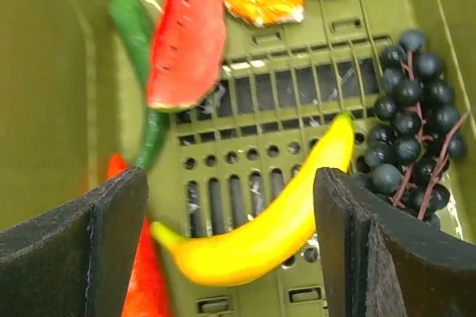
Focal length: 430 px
With a tolerance of 2 inches, is the gripper pointed at the yellow banana at (269, 226)? True or false?
false

Which side of the fingers is the olive basket at (12, 82) on, and how far over?
Should be 4.6 inches left.

left or right for the red chili at (144, 308)
Left for the red chili at (144, 308).

Measured only along the gripper's pointing direction, how far away from the fingertips is the watermelon slice at (188, 18)?
The watermelon slice at (188, 18): 6.7 inches.

